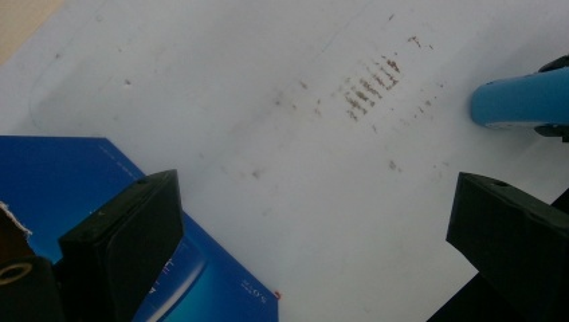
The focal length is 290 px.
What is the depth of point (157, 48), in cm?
28.4
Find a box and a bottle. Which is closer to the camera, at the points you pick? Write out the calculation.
Box: at (59, 176), depth ≈ 18.8 cm
Bottle: at (518, 102), depth ≈ 24.7 cm
Depths: 18.8 < 24.7
Closer to the camera: box
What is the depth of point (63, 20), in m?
0.277
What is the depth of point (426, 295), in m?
0.327
